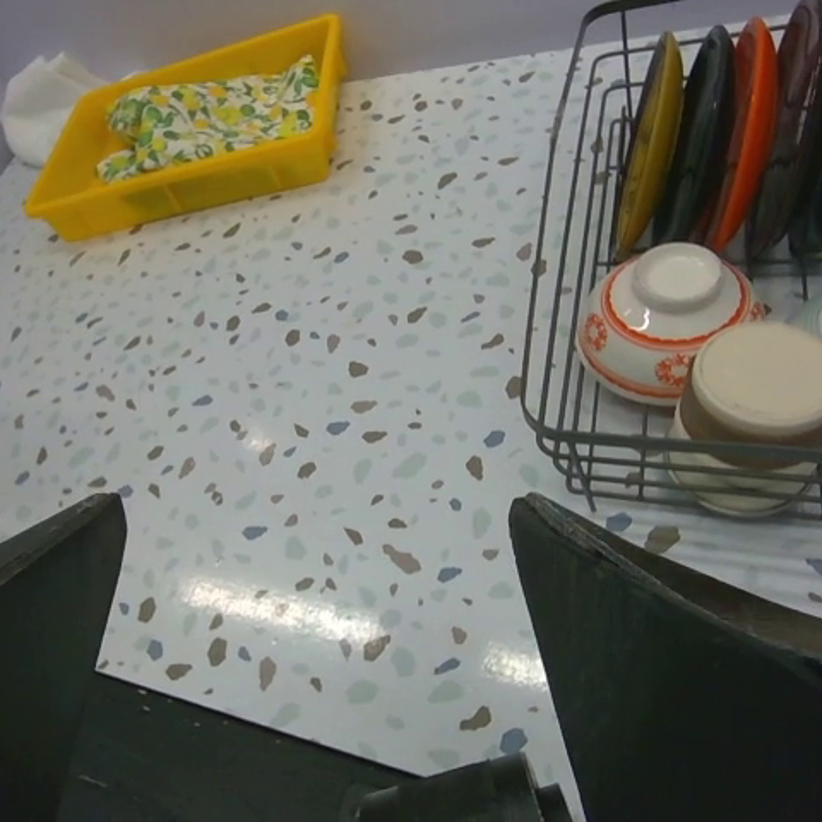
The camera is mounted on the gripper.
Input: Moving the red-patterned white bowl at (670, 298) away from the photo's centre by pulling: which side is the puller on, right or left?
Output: Right.
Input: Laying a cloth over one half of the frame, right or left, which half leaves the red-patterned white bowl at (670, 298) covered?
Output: Right.
